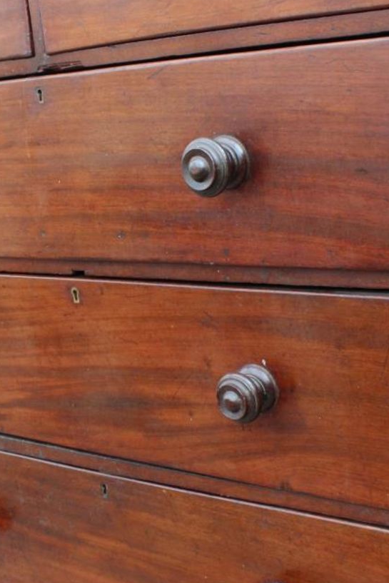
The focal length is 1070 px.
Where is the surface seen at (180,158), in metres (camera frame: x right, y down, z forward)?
(-0.02, -0.15, 1.17)

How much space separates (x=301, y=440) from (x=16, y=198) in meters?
0.49

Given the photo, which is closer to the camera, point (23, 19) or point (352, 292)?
point (352, 292)

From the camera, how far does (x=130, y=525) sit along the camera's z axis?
1375mm

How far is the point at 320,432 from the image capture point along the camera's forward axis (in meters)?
1.15

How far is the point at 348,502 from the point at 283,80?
450 millimetres

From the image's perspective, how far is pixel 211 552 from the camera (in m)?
1.29

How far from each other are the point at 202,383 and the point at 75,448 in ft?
0.86

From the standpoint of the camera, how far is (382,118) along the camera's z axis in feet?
3.34

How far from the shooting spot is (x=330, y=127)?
106 cm

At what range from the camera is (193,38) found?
114 cm

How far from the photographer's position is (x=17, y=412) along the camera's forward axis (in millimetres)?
1474

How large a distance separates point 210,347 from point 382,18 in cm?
41

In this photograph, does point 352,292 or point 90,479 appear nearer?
point 352,292

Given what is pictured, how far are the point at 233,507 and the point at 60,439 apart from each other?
0.95 feet

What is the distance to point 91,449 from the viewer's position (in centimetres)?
140

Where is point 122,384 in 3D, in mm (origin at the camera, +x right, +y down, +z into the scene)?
(-90, 116, 1326)

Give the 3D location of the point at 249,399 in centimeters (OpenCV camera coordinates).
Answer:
(6, 12, 115)

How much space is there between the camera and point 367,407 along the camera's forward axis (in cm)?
110

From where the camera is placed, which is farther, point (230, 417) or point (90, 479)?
point (90, 479)

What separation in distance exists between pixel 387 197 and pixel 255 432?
32 centimetres
